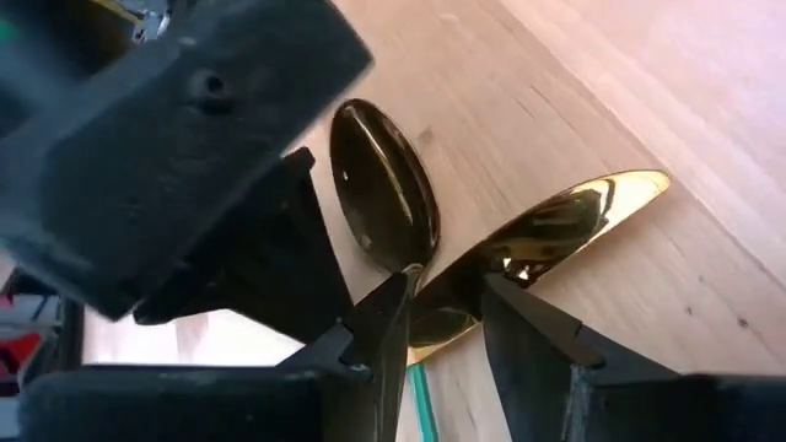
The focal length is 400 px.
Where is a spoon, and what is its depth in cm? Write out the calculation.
Pixel: (383, 186)
Edges: (348, 101), (419, 280)
Apparent span = √((419 − 348)² + (280 − 101)²) = 193 px
True span ≈ 6.6 cm
Depth = focal length × true span / apparent span = 400 × 6.6 / 193 = 13.7 cm
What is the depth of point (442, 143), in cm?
14.5
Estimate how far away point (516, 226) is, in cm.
11.0
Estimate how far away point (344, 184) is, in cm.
14.5
